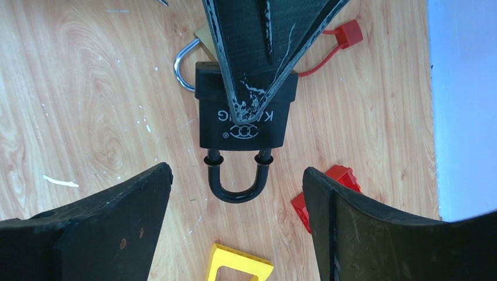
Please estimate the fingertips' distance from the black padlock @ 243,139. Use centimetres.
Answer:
1.8 cm
